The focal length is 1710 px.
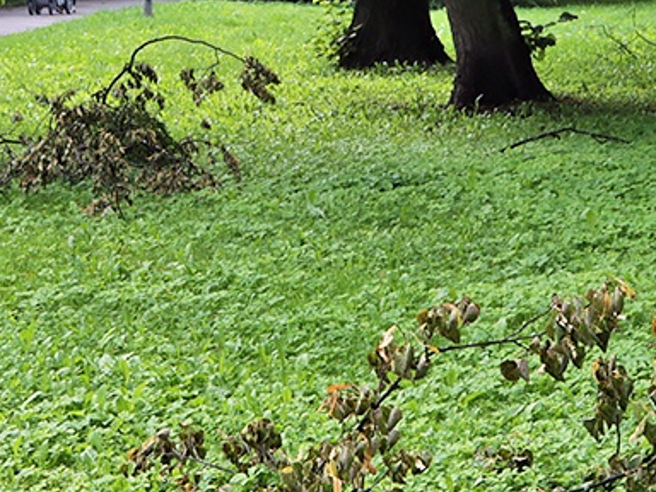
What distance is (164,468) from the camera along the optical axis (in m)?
6.08

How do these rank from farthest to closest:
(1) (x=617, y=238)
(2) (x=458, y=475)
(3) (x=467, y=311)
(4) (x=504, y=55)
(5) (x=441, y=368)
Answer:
(4) (x=504, y=55) > (1) (x=617, y=238) > (5) (x=441, y=368) > (2) (x=458, y=475) > (3) (x=467, y=311)

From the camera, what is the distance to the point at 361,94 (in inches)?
673

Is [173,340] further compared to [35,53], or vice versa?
[35,53]

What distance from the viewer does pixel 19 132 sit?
14534mm

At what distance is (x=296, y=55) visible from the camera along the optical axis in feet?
72.5

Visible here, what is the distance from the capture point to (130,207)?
36.4ft

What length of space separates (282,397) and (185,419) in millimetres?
435

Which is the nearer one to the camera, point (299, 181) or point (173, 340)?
point (173, 340)

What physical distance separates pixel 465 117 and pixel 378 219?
457 centimetres

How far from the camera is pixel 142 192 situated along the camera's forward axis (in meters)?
11.5

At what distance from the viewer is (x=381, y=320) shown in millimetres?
7938

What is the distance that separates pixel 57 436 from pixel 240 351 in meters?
1.27

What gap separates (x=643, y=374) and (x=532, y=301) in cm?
141

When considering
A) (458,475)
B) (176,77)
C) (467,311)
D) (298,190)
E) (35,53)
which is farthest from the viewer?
(35,53)

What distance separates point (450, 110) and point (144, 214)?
16.1 ft

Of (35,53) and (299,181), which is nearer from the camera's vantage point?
(299,181)

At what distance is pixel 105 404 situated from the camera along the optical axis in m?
6.91

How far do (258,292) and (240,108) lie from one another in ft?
26.1

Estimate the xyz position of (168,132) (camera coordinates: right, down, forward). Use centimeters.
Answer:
(-124, -88, 1335)

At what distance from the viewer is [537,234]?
9495 mm

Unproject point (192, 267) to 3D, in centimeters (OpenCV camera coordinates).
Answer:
(-73, 11, 921)

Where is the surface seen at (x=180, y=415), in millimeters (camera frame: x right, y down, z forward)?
(-585, 673, 6750)
